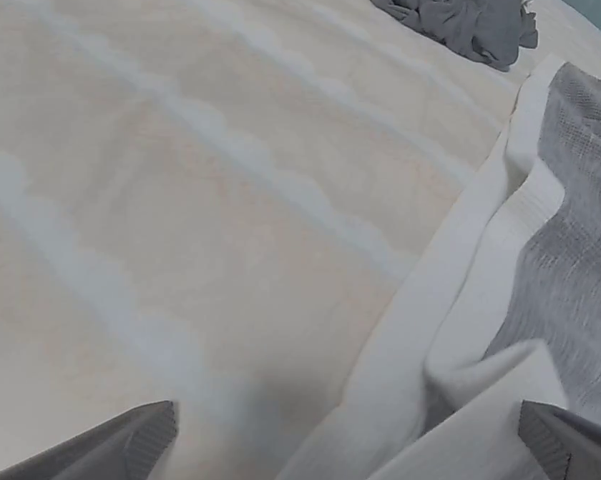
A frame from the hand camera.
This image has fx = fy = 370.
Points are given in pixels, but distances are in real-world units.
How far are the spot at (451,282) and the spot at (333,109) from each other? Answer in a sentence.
The spot at (333,109) lies at a distance from the spot at (451,282) of about 10.5 cm.
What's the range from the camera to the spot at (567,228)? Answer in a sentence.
From where the picture was taken, the spot at (567,228) is about 17.5 cm away.
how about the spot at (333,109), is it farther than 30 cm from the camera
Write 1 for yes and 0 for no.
0
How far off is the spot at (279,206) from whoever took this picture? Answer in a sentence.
From where the picture was taken, the spot at (279,206) is about 14.5 cm away.
